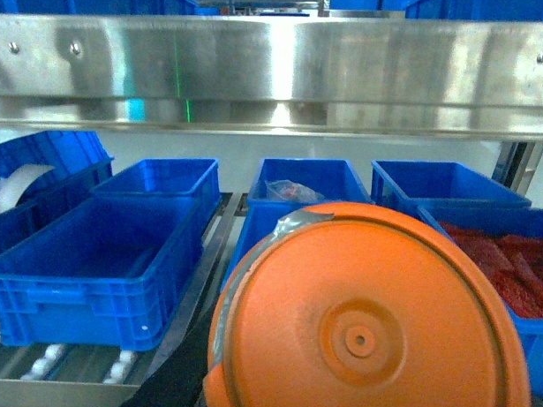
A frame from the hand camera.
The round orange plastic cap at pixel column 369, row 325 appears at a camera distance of 2.9 inches.
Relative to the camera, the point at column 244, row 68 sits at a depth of 12.3 inches.
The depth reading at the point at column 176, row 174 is 56.5 inches.
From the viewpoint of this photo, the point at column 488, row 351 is 2.6 inches away.
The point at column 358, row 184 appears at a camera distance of 42.8 inches.
